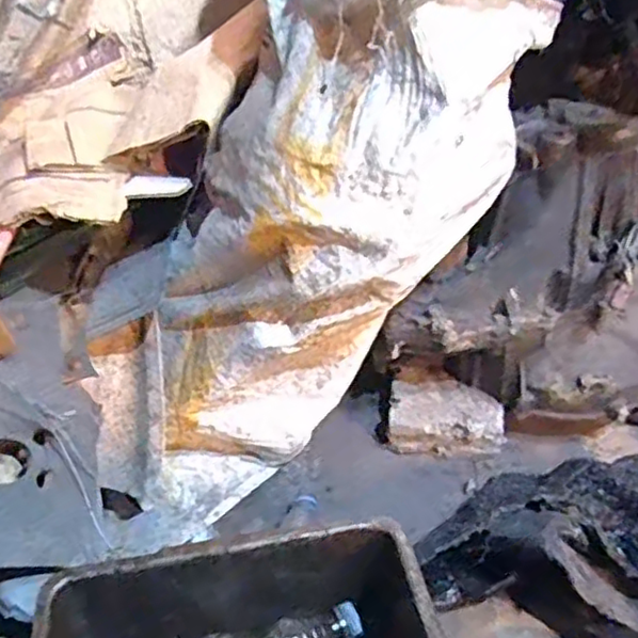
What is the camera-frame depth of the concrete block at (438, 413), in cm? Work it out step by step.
Edge pixels: (387, 418), (504, 419)
True size parallel to the image plane ~ 17.5 cm
Size in pixels = sqrt((504 - 387)**2 + (419 - 418)**2) = 117 px
Focal length ~ 700 px
Distance from the camera = focal length * true size / size in pixels = 700 * 17.5 / 117 = 104.7 cm
